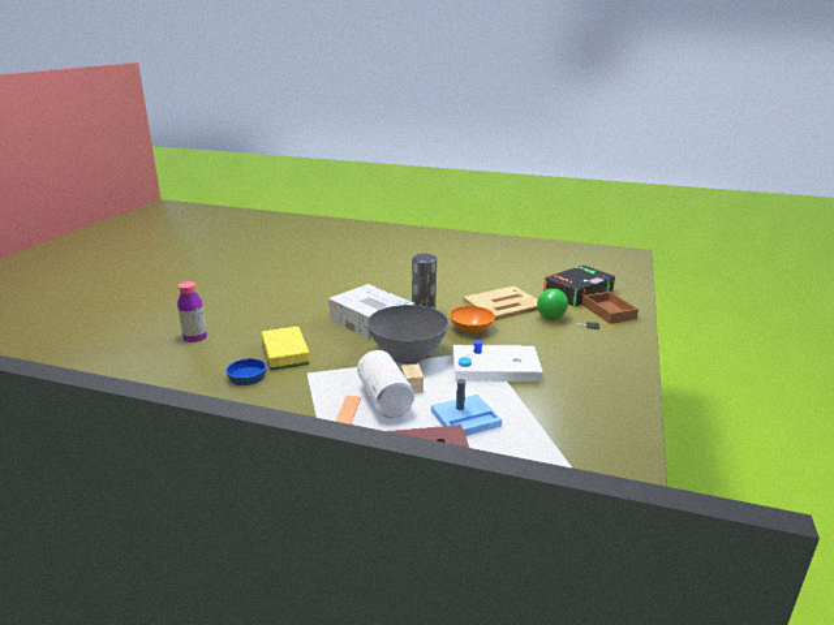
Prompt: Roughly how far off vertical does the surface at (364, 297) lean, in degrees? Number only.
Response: 90

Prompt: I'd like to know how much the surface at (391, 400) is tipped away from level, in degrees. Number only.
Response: 90

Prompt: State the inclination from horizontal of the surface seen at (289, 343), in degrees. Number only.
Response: 0

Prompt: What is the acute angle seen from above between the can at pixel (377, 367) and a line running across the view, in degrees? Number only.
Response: 70

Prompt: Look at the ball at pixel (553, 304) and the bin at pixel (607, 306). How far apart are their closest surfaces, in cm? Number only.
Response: 7.0

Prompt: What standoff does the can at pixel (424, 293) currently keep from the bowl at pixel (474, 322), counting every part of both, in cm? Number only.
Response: 4.9

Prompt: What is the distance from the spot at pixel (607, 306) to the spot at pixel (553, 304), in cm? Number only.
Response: 17.4

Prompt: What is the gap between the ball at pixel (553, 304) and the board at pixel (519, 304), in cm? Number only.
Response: 1.6

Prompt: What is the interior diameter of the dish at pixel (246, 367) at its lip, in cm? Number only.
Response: 6.5

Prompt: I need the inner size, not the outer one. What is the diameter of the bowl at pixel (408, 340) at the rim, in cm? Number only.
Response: 15.2

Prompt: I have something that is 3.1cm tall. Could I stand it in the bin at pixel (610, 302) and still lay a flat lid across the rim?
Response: No

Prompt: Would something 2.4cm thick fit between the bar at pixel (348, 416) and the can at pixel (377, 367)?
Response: No

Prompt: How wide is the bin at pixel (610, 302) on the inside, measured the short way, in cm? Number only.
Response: 6.4

